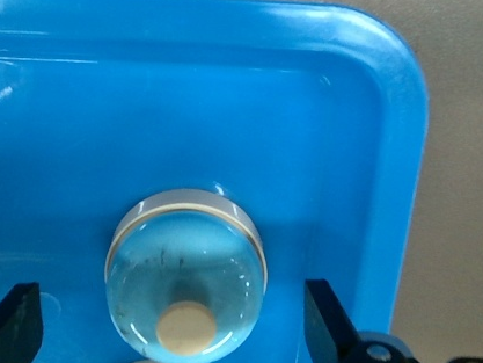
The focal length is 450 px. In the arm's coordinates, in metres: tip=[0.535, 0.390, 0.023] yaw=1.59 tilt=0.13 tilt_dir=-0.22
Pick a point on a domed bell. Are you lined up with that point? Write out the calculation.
Domed bell: pixel (185, 274)
Where the gripper would land: (172, 289)
Error right in the picture ~ 0.006 m
Error up in the picture ~ 0.012 m
Picture right, in the arm's axes = (cos(yaw), sin(yaw)) = (cos(1.59), sin(1.59)) = (-0.019, 1.000)
Picture up, in the arm's axes = (-sin(yaw), cos(yaw)) = (-1.000, -0.019)
Move = error right * picture right + error up * picture up = 0.006 * (-0.019, 1.000) + 0.012 * (-1.000, -0.019) = (-0.012, 0.006) m
Target = tip + move = (0.535, 0.390) + (-0.012, 0.006) = (0.523, 0.396) m
Length of the move = sqrt((-0.012)**2 + 0.006**2) = 0.013 m
Lined up (within 0.02 m)? 0.013 < 0.02, so yes
